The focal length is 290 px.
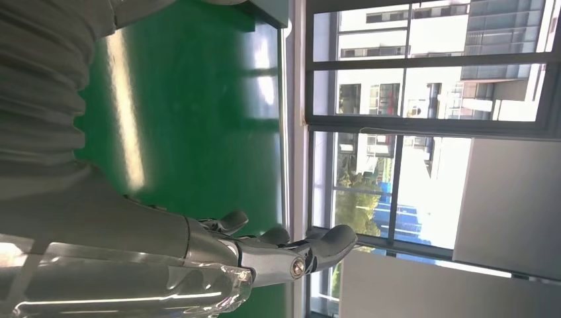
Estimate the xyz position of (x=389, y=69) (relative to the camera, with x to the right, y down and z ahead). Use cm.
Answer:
(81.5, -68.9, 210.4)

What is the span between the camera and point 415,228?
2.27 metres

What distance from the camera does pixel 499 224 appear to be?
6.057ft

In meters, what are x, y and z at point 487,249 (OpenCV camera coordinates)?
(1.392, 0.579, 1.888)

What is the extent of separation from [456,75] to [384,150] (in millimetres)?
718

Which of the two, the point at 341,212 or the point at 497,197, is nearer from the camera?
the point at 497,197

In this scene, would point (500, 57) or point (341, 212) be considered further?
point (341, 212)

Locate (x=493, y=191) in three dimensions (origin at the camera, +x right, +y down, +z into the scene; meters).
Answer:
(1.393, 0.184, 1.839)

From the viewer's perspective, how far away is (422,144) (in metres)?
2.15

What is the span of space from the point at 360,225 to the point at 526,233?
1.11 meters

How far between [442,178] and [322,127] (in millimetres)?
991

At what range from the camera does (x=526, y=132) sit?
180.5 centimetres

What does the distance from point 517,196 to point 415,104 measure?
875mm

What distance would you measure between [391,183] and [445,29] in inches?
45.52

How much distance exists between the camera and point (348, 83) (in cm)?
223.7

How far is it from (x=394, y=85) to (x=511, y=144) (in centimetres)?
82.5

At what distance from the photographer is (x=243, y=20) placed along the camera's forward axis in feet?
1.93

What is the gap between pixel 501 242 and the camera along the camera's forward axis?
6.081ft

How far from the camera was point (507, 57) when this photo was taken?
179.0 centimetres

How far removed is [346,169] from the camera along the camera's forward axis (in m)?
2.44
